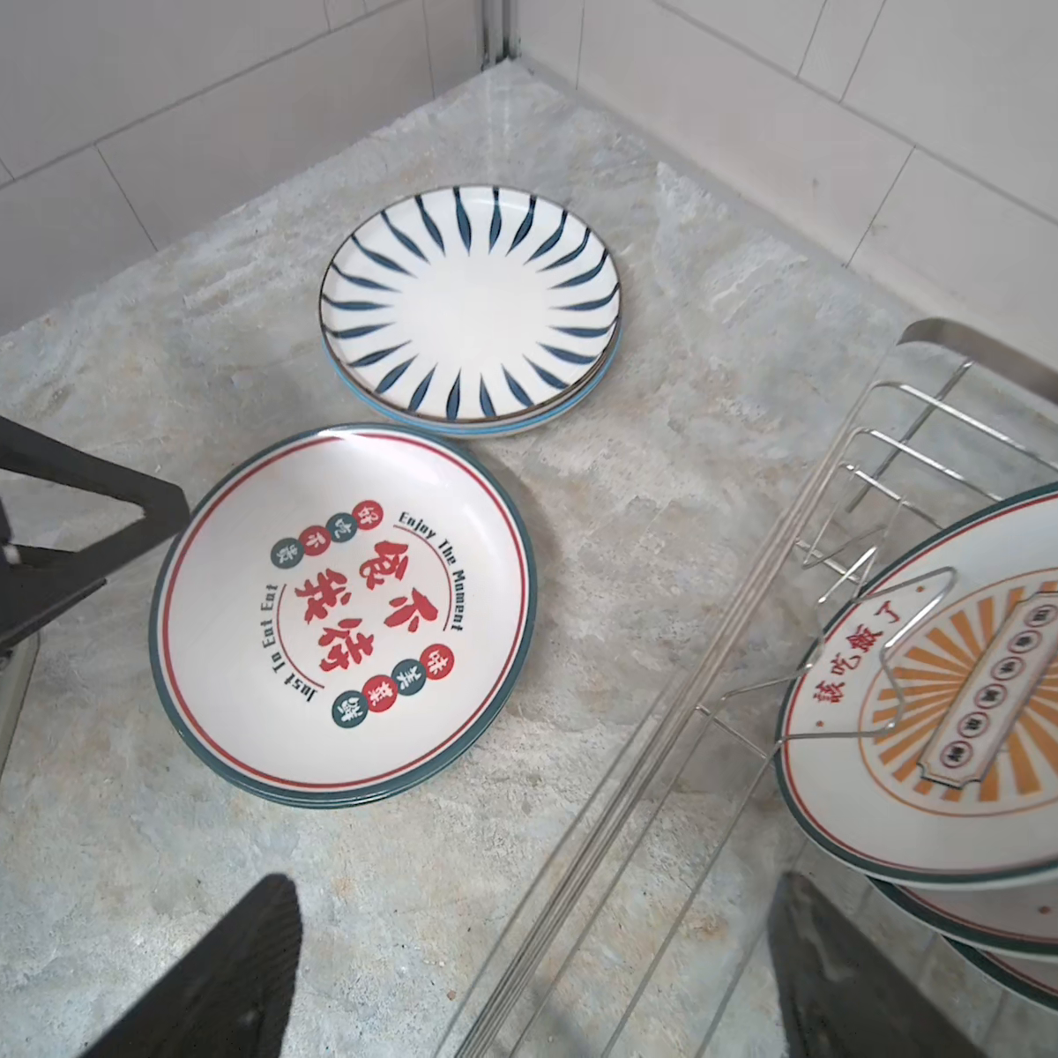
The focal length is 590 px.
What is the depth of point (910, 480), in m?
0.38
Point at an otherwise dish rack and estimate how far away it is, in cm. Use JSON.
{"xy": [629, 964], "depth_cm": 27.1}
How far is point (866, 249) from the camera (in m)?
0.46
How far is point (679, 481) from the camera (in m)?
0.37
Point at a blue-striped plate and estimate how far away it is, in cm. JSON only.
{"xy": [470, 292], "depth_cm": 41.4}
